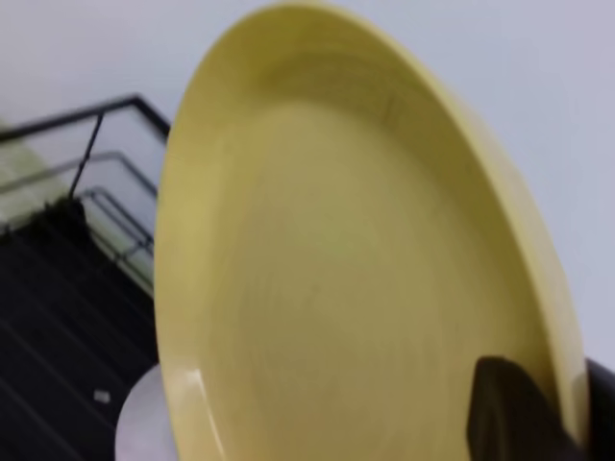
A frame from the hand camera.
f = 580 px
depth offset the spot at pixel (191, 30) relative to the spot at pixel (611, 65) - 0.08 m
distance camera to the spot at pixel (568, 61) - 0.34 m
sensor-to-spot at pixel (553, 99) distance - 0.35 m
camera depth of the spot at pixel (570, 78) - 0.34 m
